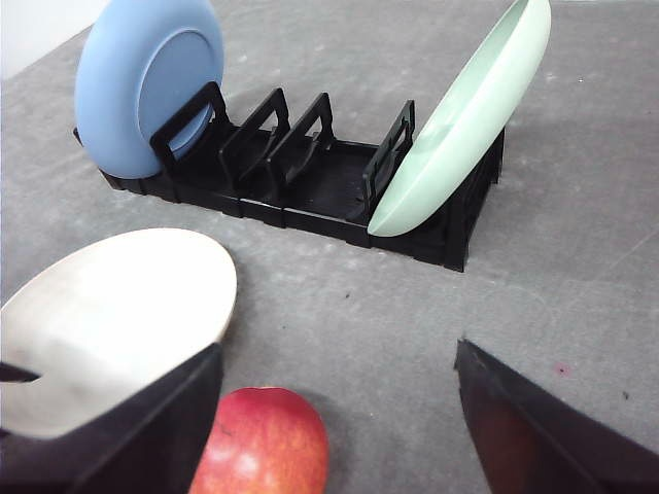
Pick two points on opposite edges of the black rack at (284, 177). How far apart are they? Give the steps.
Physical size ~ 12.5 cm
Edge pixels: (289, 227), (321, 93)
Size in the image = sqrt((321 - 289)**2 + (227 - 93)**2) = 138 px
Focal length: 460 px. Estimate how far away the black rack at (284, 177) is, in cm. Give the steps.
Distance from the camera = focal length * physical size / size in the image = 460 * 12.5 / 138 = 41.7 cm
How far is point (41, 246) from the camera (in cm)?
48.3
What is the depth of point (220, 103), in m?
0.507
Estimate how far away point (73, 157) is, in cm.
58.2
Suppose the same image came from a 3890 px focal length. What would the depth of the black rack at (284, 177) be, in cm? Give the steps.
Distance from the camera = focal length * physical size / size in the image = 3890 * 12.5 / 138 = 352.4 cm
